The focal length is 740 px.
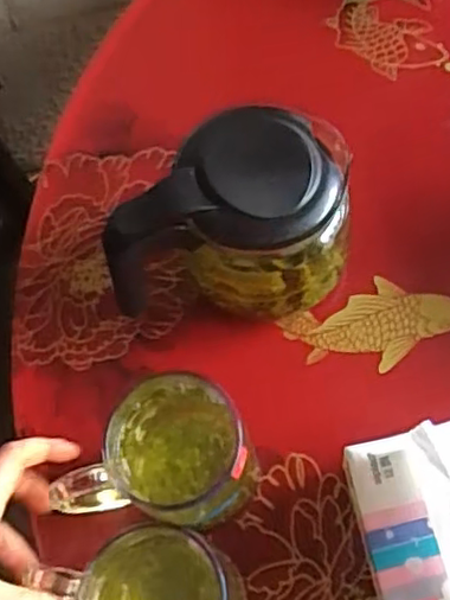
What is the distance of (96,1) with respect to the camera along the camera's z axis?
3.633 ft

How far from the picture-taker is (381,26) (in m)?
0.71

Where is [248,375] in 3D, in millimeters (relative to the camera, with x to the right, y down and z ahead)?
(19, 57, 578)

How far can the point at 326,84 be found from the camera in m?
0.70

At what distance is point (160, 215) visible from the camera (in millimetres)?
470

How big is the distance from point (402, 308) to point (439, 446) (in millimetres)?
162

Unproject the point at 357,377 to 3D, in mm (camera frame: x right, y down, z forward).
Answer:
(103, 59, 566)

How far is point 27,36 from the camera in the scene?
1151 mm

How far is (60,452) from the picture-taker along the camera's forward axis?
1.522ft

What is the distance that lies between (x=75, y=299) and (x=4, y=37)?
27.46 inches

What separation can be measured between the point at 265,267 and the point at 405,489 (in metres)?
0.18

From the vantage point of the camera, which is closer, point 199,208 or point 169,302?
point 199,208

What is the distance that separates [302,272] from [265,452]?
0.14 metres

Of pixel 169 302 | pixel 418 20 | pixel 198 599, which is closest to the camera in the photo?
pixel 198 599

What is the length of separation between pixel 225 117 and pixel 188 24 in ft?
0.93

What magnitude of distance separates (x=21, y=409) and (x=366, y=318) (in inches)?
10.76

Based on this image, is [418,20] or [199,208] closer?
[199,208]

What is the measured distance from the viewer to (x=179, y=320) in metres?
0.60

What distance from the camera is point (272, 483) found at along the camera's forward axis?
0.54 meters

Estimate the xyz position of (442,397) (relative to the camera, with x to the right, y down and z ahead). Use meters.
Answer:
(0.166, 0.074, 0.553)

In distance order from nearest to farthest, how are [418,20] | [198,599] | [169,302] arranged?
[198,599] < [169,302] < [418,20]

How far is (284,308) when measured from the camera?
0.54m
